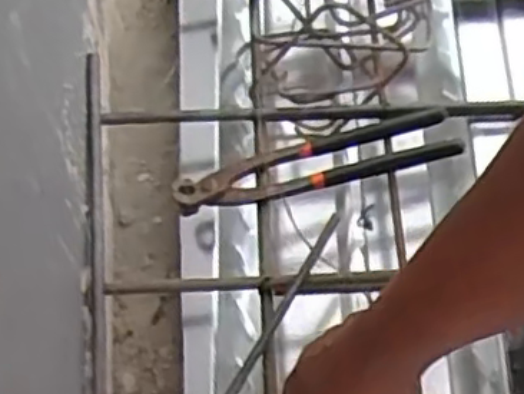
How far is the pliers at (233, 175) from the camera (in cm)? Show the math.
Opposite edges: (179, 208), (452, 140)
Actual size across the view ≈ 21.8 cm
Size in pixels = √((452 - 179)² + (208 - 140)²) = 281 px
Focal length ≈ 860 px
Depth = focal length × actual size / size in pixels = 860 × 21.8 / 281 = 66.7 cm
